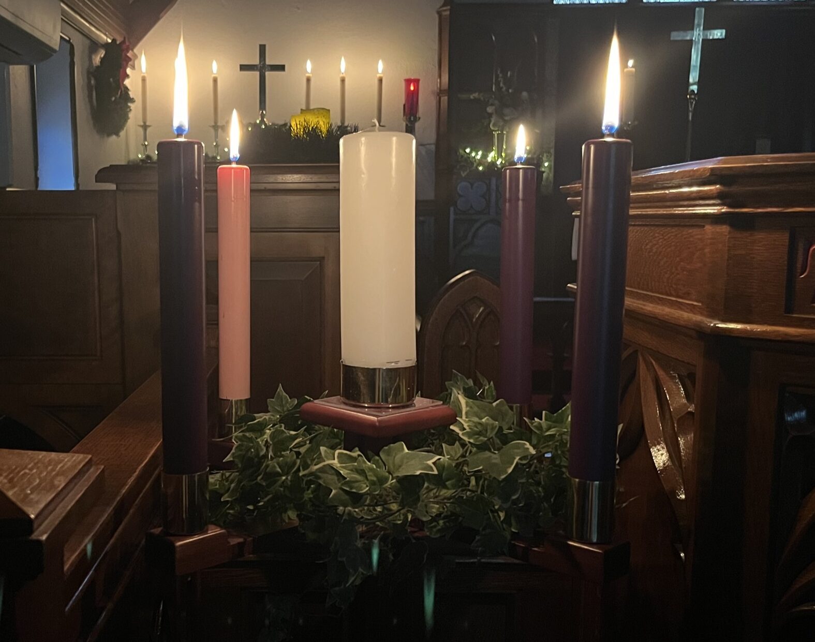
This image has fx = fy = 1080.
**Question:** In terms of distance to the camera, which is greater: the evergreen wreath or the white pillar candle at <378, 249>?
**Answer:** the evergreen wreath

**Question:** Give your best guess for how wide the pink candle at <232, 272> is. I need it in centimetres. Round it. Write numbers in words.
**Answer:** three centimetres

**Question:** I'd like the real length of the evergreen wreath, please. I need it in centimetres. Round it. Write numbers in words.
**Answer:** forty-three centimetres

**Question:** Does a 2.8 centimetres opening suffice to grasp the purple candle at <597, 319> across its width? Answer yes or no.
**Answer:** no

